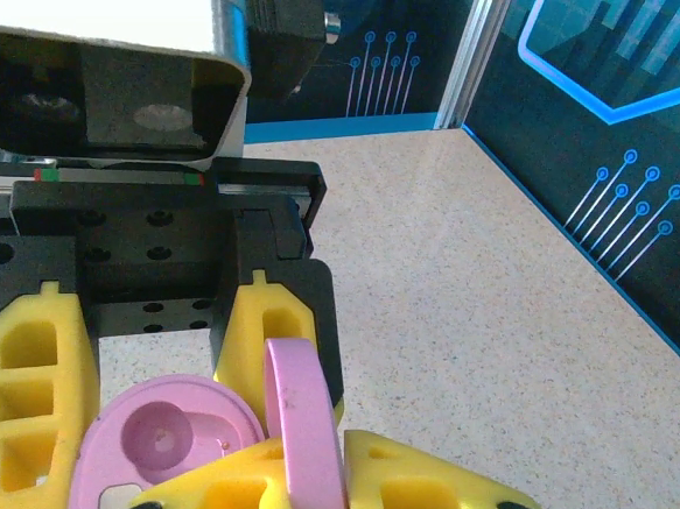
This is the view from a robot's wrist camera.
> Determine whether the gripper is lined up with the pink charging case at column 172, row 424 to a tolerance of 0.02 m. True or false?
False
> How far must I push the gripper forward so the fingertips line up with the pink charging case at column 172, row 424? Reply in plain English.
The pink charging case at column 172, row 424 is 0.009 m ahead.
